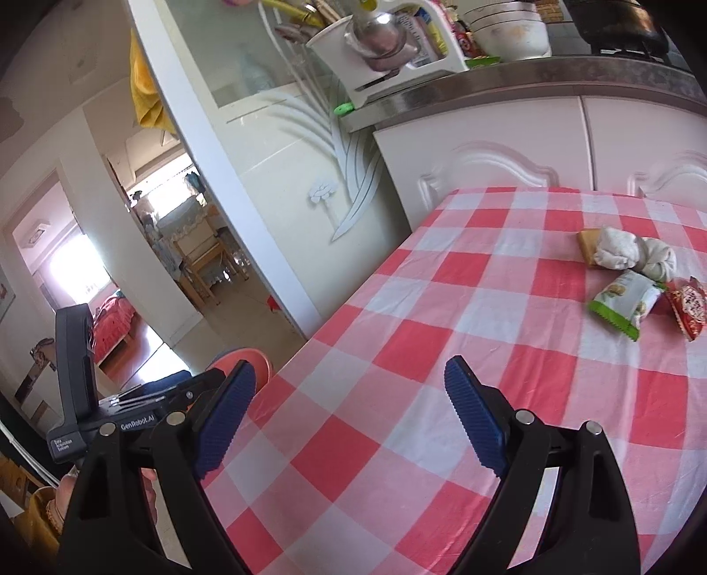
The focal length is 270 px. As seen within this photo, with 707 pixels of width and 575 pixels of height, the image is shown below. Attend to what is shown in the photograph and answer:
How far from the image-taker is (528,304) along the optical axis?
0.199 metres

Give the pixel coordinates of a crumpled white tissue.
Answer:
[628,252]

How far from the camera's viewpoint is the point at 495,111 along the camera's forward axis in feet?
0.989

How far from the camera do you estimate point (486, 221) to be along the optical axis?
32.6cm

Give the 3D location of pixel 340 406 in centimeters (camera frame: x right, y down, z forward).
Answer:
(-0.7, 9.9, 21.3)

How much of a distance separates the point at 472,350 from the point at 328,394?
0.129m

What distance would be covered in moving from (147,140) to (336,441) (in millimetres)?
5158

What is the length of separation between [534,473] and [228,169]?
0.478 meters

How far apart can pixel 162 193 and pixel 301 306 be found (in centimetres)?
421.7

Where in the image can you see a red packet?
[687, 310]

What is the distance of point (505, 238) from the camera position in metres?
0.282

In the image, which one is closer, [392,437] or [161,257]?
[392,437]

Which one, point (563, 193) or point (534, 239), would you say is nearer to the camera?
point (534, 239)

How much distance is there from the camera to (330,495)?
0.493 ft

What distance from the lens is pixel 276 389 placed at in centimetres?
26.0

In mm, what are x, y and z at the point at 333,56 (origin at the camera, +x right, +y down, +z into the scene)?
(-27, -391, 332)

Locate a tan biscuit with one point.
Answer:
[588, 246]

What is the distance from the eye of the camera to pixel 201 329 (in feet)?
6.553

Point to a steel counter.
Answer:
[553, 80]

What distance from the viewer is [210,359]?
5.134ft

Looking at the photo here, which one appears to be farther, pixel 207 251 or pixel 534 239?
pixel 207 251

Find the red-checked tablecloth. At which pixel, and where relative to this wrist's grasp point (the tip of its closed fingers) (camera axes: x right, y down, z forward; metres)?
(464, 310), offset (0.105, -0.017, 0.103)

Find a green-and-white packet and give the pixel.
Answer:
(625, 303)
